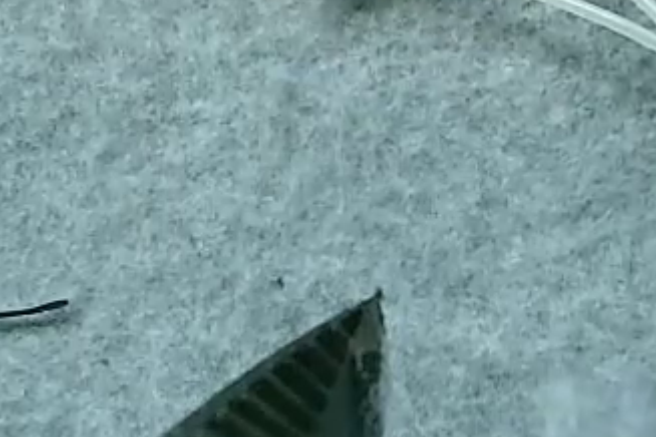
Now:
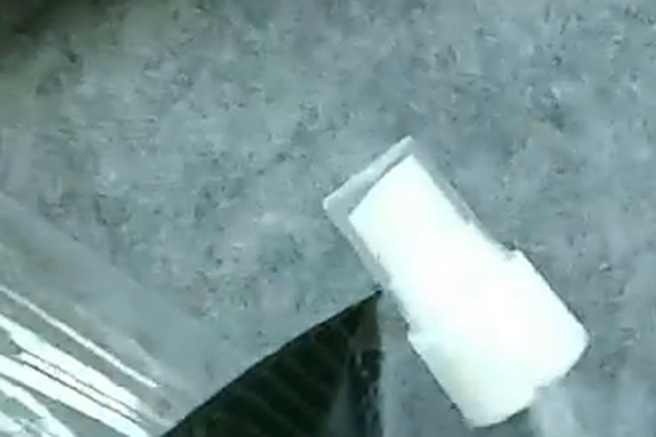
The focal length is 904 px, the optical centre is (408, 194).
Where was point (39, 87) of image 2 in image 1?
out of view
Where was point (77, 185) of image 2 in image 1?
out of view
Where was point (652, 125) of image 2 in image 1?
out of view
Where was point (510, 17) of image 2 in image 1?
out of view
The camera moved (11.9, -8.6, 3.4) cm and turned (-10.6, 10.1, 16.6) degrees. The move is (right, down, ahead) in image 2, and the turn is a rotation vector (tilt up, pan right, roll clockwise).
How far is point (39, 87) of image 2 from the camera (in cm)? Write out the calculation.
Match in image 1: out of view, so can't triangulate
Depth ≈ 14.3 cm
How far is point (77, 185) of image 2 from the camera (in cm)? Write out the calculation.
Match in image 1: out of view, so can't triangulate
Depth ≈ 14.5 cm
